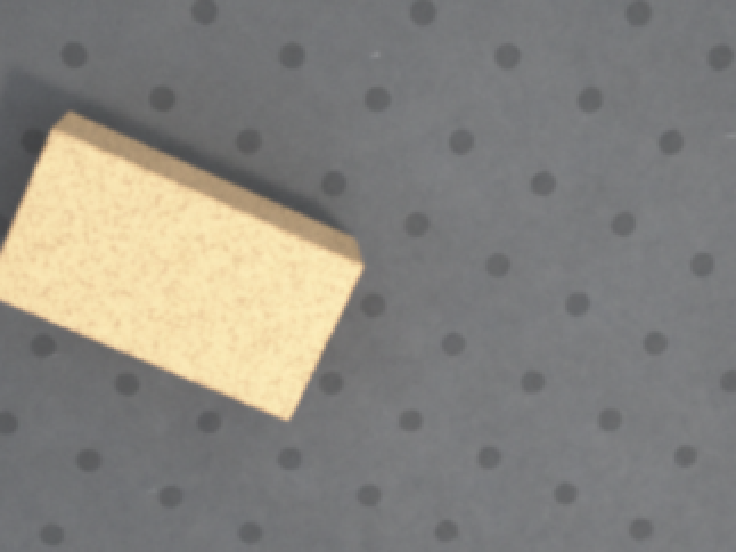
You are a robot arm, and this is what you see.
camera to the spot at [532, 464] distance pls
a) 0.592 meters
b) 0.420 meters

b) 0.420 meters

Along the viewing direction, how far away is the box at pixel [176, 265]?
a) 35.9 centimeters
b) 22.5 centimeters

a) 35.9 centimeters

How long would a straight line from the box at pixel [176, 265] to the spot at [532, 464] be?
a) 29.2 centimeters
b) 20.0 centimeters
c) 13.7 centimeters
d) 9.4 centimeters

c) 13.7 centimeters

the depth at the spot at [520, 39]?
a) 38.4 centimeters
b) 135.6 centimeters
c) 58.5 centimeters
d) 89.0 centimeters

a) 38.4 centimeters

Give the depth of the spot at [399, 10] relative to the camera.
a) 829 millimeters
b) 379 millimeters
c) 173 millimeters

b) 379 millimeters

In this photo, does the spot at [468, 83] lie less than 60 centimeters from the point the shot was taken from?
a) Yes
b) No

a) Yes

